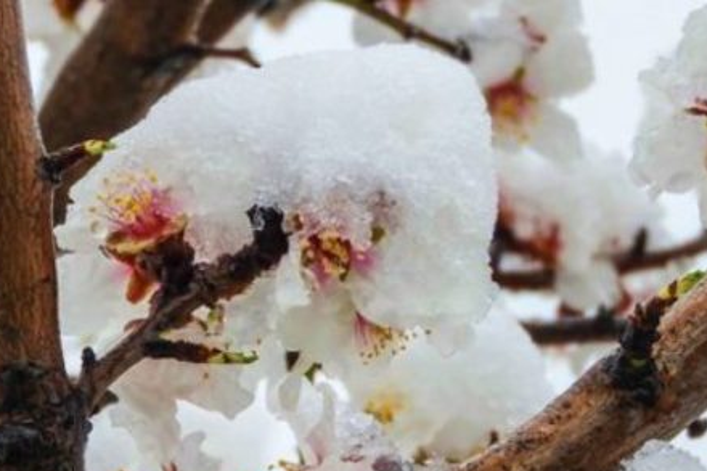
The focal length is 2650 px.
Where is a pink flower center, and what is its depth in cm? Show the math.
Location: (138, 227)
Endpoints: (134, 303), (142, 176)
Size in pixels = sqrt((142 - 134)**2 + (303 - 176)**2) = 127 px
Physical size ~ 1.9 cm
Distance = focal length * physical size / size in pixels = 2650 * 1.9 / 127 = 39.6 cm
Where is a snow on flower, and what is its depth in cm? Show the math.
Location: (325, 185)
Endpoints: (71, 211), (492, 188)
Size in pixels = sqrt((492 - 71)**2 + (211 - 188)**2) = 422 px
Physical size ~ 6.2 cm
Distance = focal length * physical size / size in pixels = 2650 * 6.2 / 422 = 38.9 cm
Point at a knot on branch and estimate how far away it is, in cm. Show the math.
Location: (643, 341)
Endpoints: (627, 389), (680, 277)
Size in pixels = sqrt((680 - 627)**2 + (389 - 277)**2) = 124 px
Physical size ~ 1.8 cm
Distance = focal length * physical size / size in pixels = 2650 * 1.8 / 124 = 38.5 cm
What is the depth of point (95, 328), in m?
0.404
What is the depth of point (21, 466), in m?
0.386
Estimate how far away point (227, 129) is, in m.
0.391
